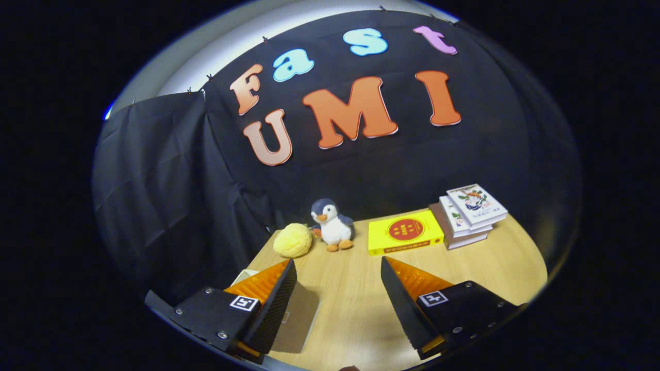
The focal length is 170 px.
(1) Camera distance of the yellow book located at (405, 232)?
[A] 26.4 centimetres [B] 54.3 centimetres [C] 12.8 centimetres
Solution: B
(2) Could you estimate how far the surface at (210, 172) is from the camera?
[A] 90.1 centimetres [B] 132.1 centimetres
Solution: A
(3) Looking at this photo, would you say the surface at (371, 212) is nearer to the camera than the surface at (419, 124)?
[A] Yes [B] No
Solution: B
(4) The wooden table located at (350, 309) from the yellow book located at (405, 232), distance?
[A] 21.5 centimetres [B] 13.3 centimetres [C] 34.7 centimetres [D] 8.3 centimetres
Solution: C
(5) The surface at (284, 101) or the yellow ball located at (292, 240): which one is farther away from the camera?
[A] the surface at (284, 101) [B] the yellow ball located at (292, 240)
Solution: A
